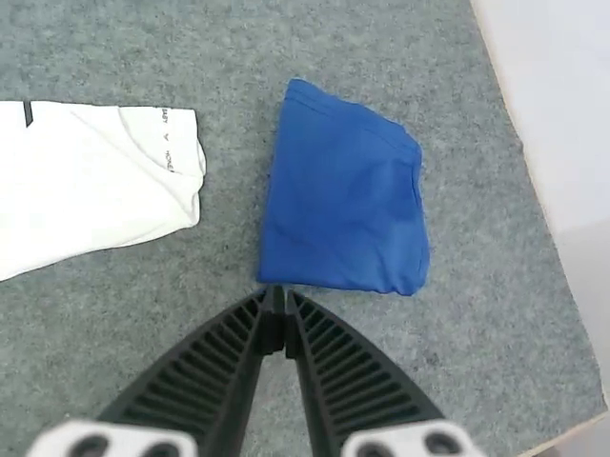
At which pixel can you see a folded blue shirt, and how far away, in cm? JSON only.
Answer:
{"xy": [345, 214], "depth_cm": 36.1}

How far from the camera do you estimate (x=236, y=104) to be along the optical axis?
0.37m

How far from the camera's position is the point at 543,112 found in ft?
1.53

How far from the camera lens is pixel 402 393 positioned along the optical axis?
87mm

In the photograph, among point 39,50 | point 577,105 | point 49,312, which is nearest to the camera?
point 49,312

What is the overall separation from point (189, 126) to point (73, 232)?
0.12 metres

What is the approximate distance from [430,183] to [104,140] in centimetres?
29.3

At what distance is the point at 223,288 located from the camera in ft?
1.08

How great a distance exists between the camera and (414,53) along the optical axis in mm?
464

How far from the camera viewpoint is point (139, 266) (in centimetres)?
31.1

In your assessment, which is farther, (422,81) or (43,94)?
(422,81)

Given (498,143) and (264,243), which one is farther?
(498,143)

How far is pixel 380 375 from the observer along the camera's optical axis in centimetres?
9.3

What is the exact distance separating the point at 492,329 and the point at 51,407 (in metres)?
0.36

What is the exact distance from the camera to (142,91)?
1.131ft

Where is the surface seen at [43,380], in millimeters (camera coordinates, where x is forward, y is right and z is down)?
(273, -172, 96)

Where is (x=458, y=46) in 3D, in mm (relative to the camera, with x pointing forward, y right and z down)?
(493, 165, -209)

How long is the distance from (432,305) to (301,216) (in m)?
0.15
